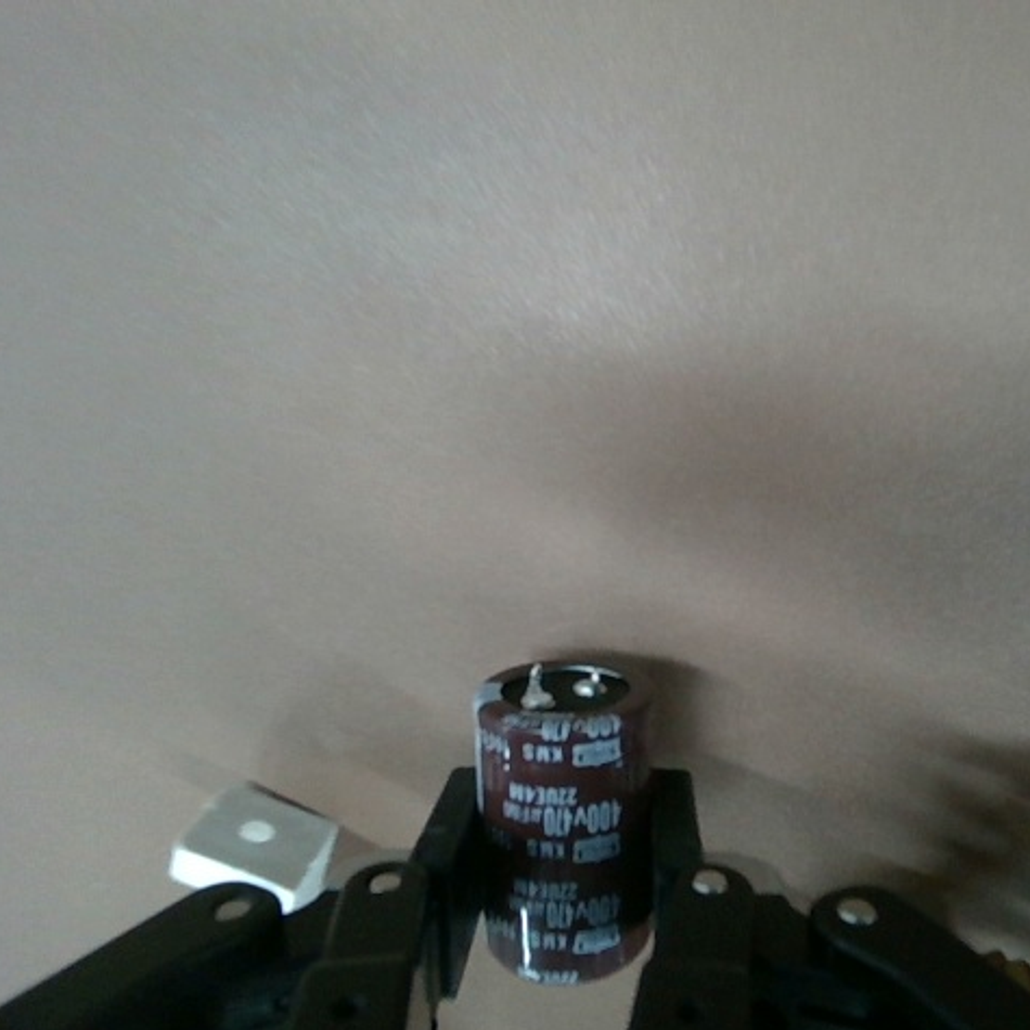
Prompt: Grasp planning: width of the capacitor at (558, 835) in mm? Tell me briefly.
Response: Best guess: 28 millimetres.

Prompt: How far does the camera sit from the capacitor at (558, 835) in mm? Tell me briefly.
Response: The depth is 135 millimetres.

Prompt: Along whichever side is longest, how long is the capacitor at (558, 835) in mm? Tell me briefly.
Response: Approximately 54 millimetres.

